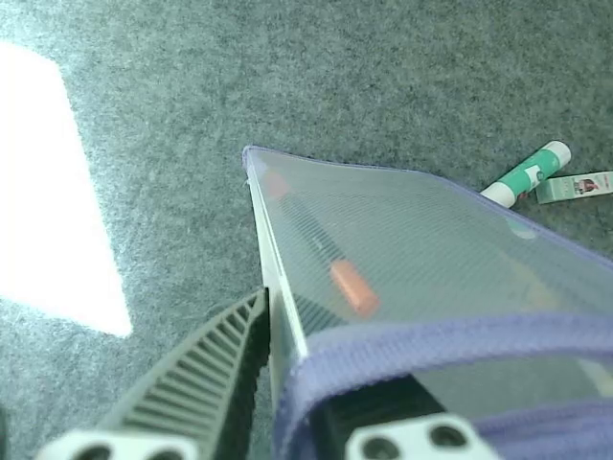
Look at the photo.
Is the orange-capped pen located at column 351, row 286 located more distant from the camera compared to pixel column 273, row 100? No.
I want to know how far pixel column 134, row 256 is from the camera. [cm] 26.0 cm.
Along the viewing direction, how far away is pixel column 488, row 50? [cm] 33.5 cm.
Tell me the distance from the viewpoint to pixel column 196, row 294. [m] 0.264 m.
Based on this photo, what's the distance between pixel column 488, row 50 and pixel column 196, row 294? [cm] 28.2 cm.
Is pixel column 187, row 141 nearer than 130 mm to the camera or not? No.
